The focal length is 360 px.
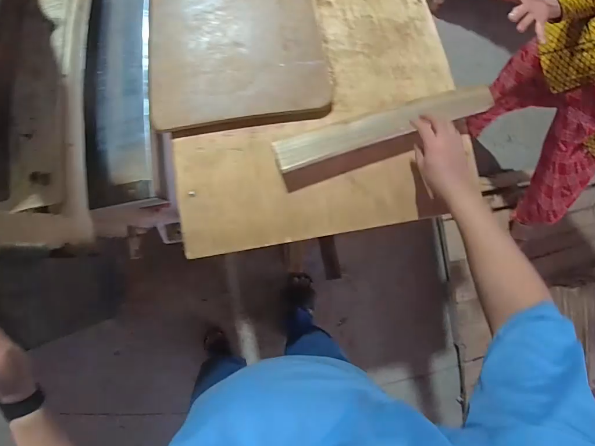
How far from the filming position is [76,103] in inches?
20.08

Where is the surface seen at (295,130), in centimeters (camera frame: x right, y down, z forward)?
(-0.4, -17.8, 67.3)

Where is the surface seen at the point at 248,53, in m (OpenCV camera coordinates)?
(-0.094, -0.332, 0.640)

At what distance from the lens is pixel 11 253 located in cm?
30.0

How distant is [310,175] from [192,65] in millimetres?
319

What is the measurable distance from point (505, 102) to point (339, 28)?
66.4 cm

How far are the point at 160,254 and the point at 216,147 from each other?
86.6 cm

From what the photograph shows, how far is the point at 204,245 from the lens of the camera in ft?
2.076

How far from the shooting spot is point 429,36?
70.0cm

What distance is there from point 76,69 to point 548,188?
1252 millimetres

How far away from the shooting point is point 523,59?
0.802m

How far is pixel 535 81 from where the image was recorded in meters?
0.802

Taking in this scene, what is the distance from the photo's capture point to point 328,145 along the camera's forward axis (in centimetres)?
61.2

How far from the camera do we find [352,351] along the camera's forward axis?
145.2 centimetres

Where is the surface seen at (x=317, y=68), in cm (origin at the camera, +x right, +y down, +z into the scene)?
(4.0, -30.3, 65.4)

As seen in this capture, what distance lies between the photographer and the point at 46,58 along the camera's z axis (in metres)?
0.463
